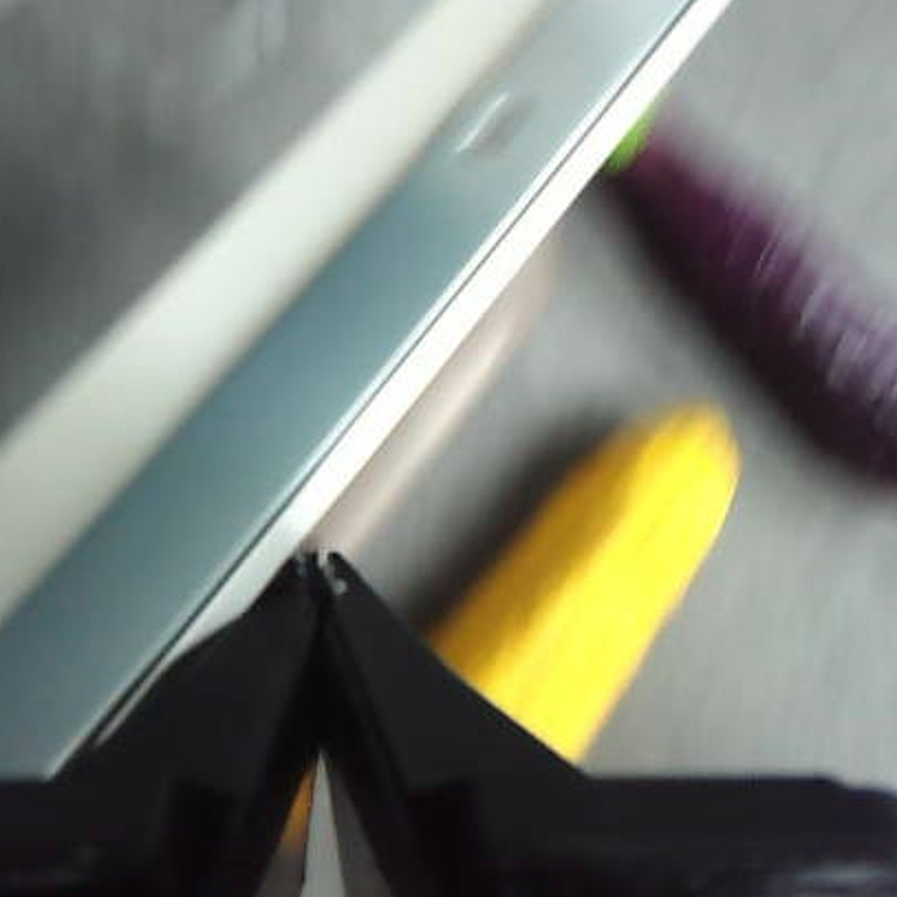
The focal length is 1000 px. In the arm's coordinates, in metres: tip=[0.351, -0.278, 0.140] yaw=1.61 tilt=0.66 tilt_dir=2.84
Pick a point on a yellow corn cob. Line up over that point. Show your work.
Yellow corn cob: at (554, 631)
Where the gripper would land: (185, 639)
Gap right in the image ≈ 0.084 m
Gap up in the image ≈ 0.002 m
Image right, in the arm's axes = (cos(yaw), sin(yaw)) = (cos(1.61), sin(1.61)) = (-0.039, 0.999)
Image up, in the arm's axes = (-sin(yaw), cos(yaw)) = (-0.999, -0.039)
Move = gap right · image right + gap up · image up = 0.084 · (-0.039, 0.999) + 0.002 · (-0.999, -0.039) = (-0.005, 0.084) m
Target = tip + move = (0.351, -0.278) + (-0.005, 0.084) = (0.346, -0.194) m
Length of the move = √((-0.005)² + 0.084²) = 0.084 m
Lined up before the move (within 0.02 m)? 0.084 ≥ 0.02, so no
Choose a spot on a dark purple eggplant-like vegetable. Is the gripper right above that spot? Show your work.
Dark purple eggplant-like vegetable: at (887, 395)
Where the gripper would land: (185, 639)
Gap right in the image ≈ 0.196 m
Gap up in the image ≈ 0.067 m
Image right, in the arm's axes = (cos(yaw), sin(yaw)) = (cos(1.61), sin(1.61)) = (-0.039, 0.999)
Image up, in the arm's axes = (-sin(yaw), cos(yaw)) = (-0.999, -0.039)
Move = gap right · image right + gap up · image up = 0.196 · (-0.039, 0.999) + 0.067 · (-0.999, -0.039) = (-0.075, 0.193) m
Target = tip + move = (0.351, -0.278) + (-0.075, 0.193) = (0.276, -0.085) m
Length of the move = √((-0.075)² + 0.193²) = 0.207 m
Lined up (within 0.02 m)? 0.207 ≥ 0.02, so no
